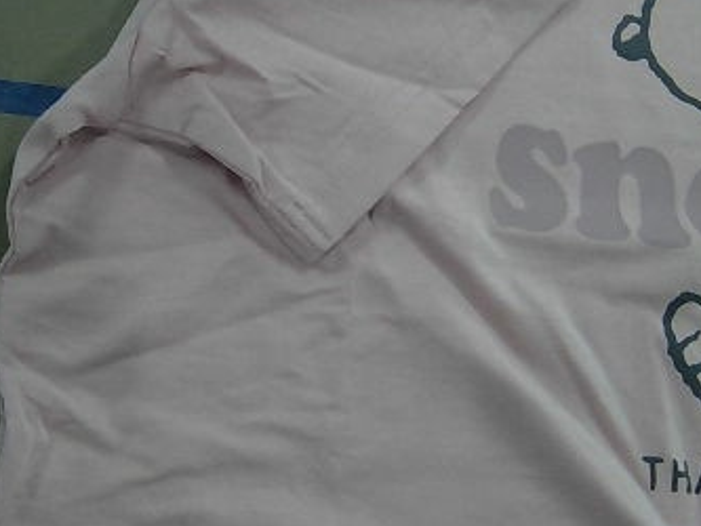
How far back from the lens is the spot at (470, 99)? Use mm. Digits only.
316
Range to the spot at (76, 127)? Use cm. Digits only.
28
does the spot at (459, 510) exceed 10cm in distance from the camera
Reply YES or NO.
YES
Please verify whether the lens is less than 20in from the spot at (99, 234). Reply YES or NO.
YES
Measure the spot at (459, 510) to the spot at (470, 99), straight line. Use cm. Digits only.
13
